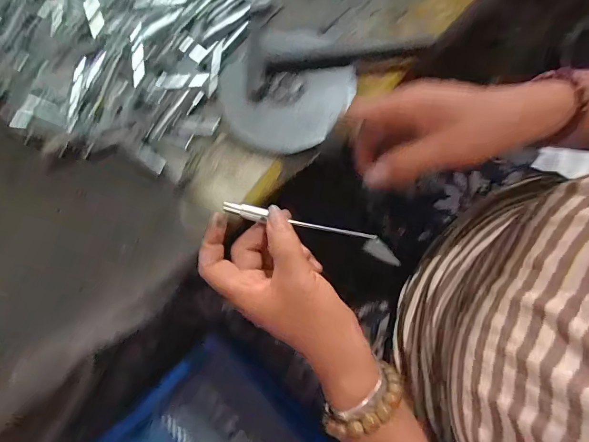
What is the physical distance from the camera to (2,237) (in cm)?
33.6

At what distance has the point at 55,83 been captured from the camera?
348mm

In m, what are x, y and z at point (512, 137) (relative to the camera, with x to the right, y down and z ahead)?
(0.158, -0.061, 0.264)

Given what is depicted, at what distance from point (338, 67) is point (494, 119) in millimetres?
151

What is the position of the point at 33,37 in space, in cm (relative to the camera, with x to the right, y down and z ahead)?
(-25.3, -17.8, 35.2)

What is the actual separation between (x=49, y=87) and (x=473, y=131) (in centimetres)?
38.0

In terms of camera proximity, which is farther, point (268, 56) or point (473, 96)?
point (268, 56)

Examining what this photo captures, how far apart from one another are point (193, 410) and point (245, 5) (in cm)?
58.2

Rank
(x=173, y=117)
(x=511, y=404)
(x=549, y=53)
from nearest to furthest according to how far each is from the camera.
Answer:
(x=511, y=404), (x=173, y=117), (x=549, y=53)

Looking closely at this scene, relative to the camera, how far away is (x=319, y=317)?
0.263 metres

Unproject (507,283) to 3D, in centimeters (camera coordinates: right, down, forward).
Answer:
(16.2, 4.7, 27.5)

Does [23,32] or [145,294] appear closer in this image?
[145,294]

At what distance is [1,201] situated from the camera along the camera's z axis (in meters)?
0.344

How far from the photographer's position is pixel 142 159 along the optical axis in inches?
13.30

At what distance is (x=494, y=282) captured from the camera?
0.288 meters

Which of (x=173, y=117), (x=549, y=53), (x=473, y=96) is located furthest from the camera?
(x=549, y=53)

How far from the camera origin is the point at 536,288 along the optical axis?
9.89 inches

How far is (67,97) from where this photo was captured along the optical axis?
340 millimetres

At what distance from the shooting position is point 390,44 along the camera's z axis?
14.04 inches

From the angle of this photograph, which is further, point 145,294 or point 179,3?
point 179,3

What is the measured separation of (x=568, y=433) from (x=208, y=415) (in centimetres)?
53.3

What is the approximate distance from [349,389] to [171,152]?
9.94 inches

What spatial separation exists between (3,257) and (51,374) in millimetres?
117
